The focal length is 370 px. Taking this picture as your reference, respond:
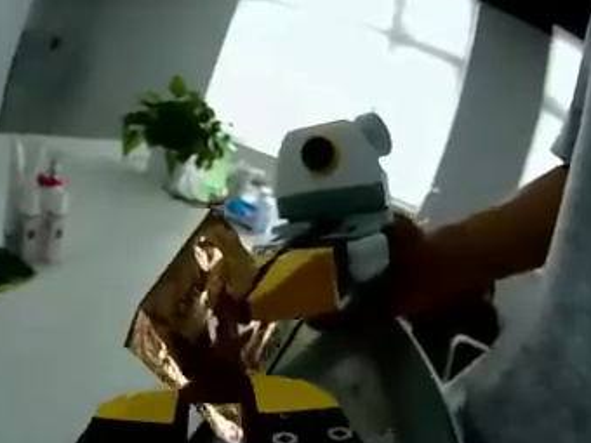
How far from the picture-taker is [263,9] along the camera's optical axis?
247.3 cm

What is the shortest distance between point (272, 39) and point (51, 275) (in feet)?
8.227

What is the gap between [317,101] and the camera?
8.261 ft

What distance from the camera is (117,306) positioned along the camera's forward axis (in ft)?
1.520

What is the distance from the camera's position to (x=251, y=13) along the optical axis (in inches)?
97.95

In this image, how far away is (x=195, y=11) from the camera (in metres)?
2.514

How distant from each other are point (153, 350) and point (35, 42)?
4.024 m

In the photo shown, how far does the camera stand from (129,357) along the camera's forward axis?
381 mm

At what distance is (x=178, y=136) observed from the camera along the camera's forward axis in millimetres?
1157

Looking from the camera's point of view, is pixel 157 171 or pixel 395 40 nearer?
pixel 157 171

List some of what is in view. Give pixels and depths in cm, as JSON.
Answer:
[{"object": "potted plant", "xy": [181, 131], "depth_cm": 116.2}]

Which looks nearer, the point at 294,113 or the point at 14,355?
the point at 14,355

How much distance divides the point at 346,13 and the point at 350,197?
2.659 metres

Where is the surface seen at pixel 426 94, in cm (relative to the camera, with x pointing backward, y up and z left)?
(-239.8, 86.6, -96.2)

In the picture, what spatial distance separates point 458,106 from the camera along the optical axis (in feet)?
7.726

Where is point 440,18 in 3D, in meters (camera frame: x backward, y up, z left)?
(-2.297, 1.453, -1.155)

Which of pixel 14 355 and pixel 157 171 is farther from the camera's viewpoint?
pixel 157 171

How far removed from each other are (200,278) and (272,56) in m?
2.691
